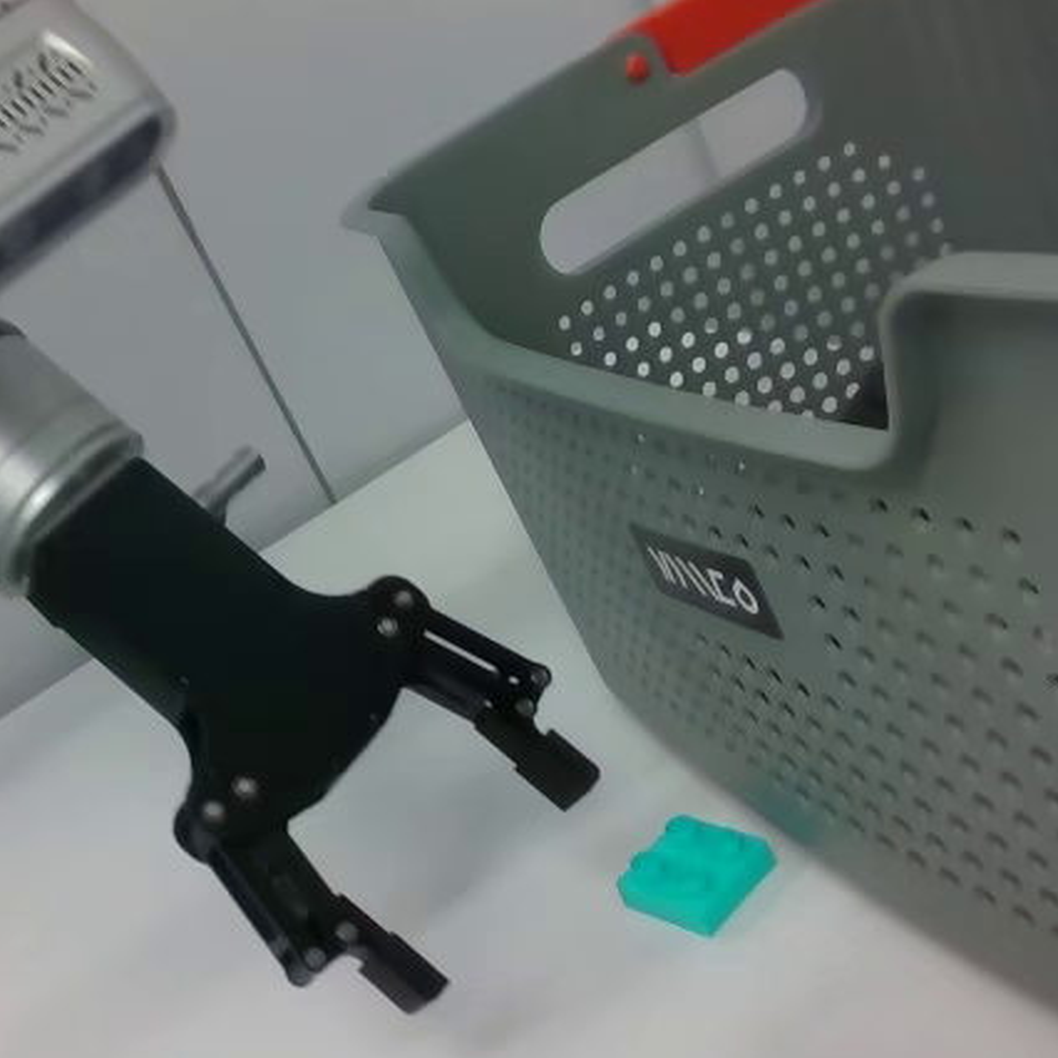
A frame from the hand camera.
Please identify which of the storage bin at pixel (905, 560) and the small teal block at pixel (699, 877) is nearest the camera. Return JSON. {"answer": "storage bin"}
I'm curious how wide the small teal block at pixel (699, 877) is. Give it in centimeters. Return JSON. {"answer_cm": 3.1}
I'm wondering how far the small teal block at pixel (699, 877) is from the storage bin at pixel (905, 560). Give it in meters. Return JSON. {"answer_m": 0.163}
